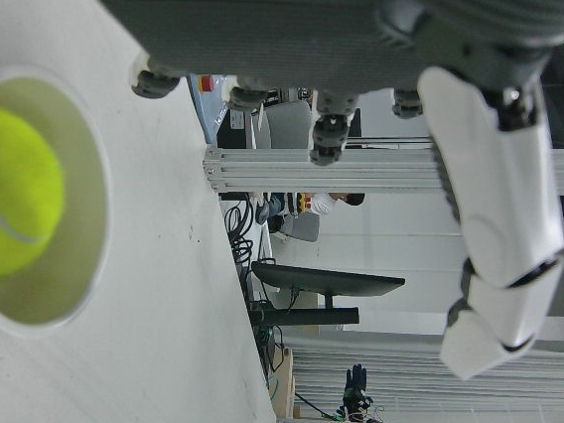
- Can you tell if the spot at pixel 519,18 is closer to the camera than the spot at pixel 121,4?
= yes
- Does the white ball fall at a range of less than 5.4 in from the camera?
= not visible
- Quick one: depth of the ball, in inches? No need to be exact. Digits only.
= 8
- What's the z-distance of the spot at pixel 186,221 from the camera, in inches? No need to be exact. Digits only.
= 22
